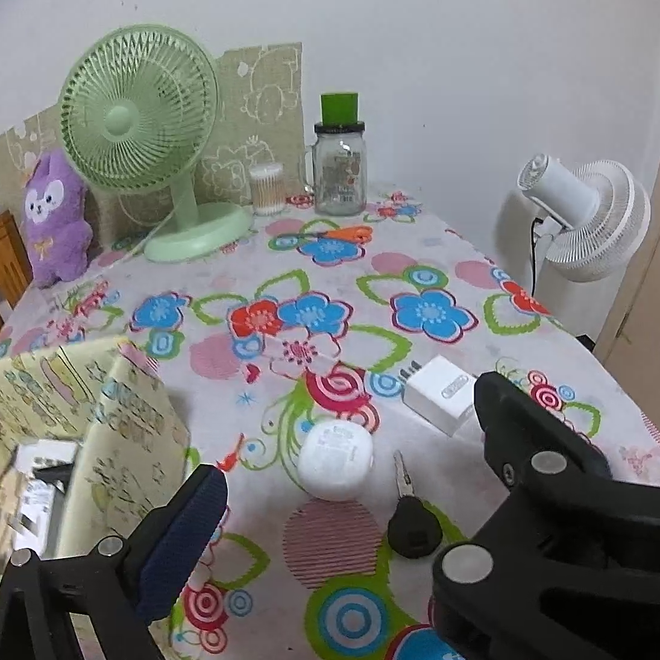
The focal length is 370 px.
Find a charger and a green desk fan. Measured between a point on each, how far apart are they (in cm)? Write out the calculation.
Charger: pixel (439, 391), depth ≈ 24.6 cm
Green desk fan: pixel (137, 102), depth ≈ 25.2 cm
Offset across the image ≈ 40.9 cm
Depth offset = 25.2 - 24.6 = 0.6 cm
Straight-line distance = √(offset across the image² + depth offset²) = √(40.9² + 0.6²) = 40.9 cm
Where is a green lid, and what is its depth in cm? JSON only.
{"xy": [338, 108], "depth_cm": 41.3}
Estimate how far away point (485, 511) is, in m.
0.208
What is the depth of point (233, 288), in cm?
38.1
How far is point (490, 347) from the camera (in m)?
0.315
